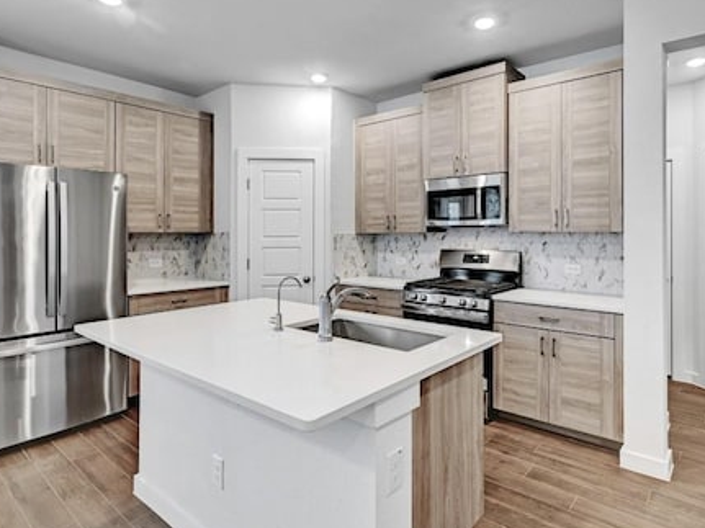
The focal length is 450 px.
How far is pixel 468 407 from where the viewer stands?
188 cm

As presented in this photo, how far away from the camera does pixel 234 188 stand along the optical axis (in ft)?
14.0

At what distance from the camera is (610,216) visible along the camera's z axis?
2.89 m

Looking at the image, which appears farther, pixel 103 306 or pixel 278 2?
pixel 103 306

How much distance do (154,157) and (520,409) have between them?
12.0 feet

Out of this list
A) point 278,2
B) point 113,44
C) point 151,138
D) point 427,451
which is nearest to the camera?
point 427,451

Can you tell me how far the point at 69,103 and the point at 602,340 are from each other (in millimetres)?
4191

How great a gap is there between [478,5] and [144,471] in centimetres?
320

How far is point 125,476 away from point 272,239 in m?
2.19

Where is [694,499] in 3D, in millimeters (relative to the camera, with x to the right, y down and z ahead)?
(1759, 1207, 2217)

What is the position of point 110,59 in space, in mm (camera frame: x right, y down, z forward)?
(-1911, -1640, 3752)

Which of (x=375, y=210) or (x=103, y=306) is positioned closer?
(x=103, y=306)

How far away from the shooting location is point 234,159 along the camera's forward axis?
13.9 ft

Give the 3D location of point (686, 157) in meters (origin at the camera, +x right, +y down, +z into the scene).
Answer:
(2.99, -0.95, 3.75)

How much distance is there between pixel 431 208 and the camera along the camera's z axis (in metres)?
3.91

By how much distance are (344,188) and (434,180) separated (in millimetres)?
1005

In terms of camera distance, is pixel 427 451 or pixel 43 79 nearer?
pixel 427 451

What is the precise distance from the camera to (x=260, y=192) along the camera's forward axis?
4.26m

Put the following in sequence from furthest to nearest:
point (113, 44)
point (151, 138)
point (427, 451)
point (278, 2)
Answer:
point (151, 138), point (113, 44), point (278, 2), point (427, 451)

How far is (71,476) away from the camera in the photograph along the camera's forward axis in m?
2.78

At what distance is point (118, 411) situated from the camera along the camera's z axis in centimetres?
358

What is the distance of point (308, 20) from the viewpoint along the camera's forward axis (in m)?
2.95

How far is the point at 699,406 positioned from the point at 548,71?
2.92m
